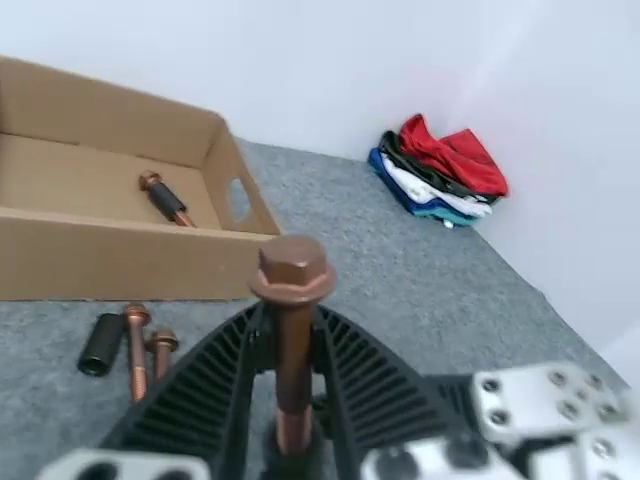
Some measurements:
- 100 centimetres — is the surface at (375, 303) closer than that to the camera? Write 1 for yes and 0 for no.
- 1
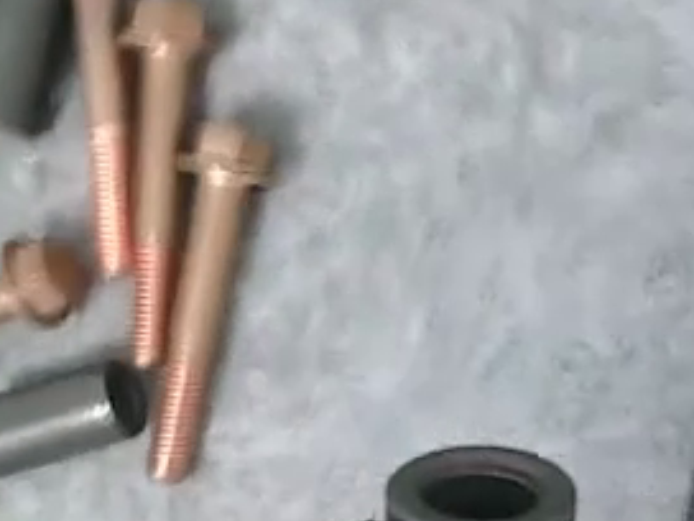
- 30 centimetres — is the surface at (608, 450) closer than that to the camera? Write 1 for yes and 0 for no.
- 1
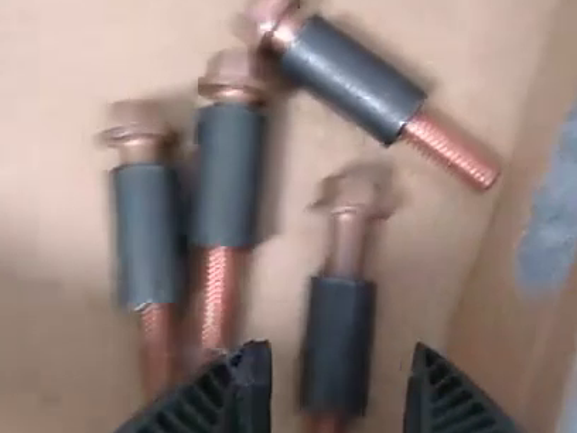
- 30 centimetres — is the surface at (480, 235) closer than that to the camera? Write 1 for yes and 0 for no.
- 1
